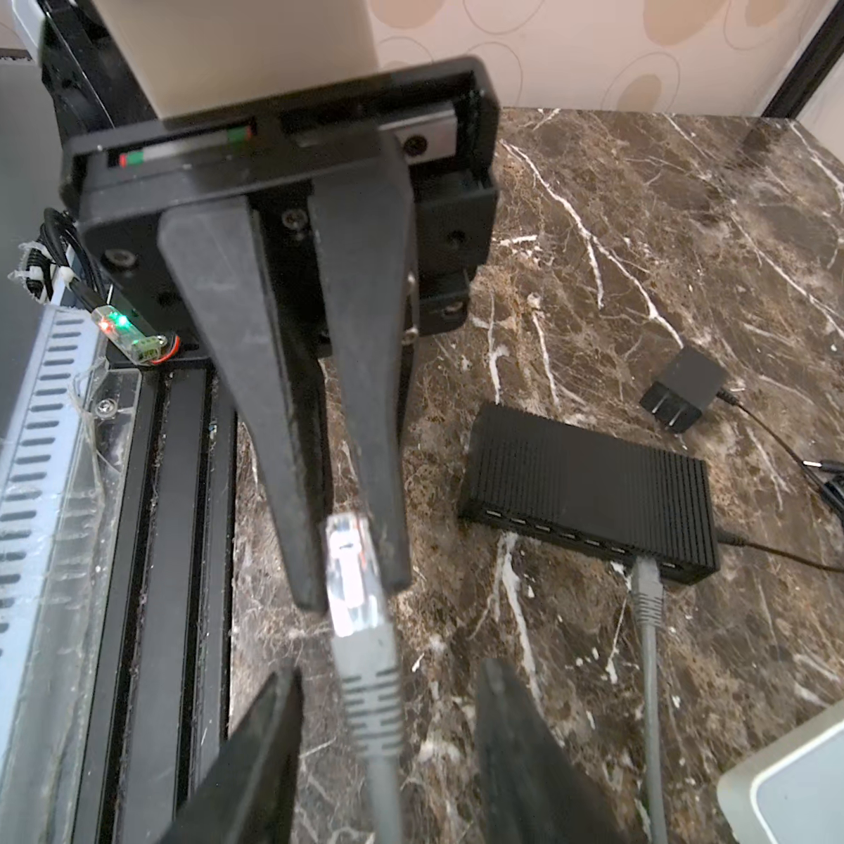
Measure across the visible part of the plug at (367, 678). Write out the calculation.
Real size ≈ 1.2 cm
Edge pixels: (339, 684), (400, 672)
Size in the image = √((400 - 339)² + (684 - 672)²) = 62 px
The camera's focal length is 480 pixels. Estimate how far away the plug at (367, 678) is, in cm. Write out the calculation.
Distance from the camera = focal length × real size / size in the image = 480 × 1.2 / 62 = 9.3 cm
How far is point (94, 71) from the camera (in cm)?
22.2
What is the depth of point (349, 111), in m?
0.110
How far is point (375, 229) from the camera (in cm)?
9.7
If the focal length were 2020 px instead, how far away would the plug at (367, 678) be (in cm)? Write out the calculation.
Distance from the camera = focal length × real size / size in the image = 2020 × 1.2 / 62 = 39.1 cm
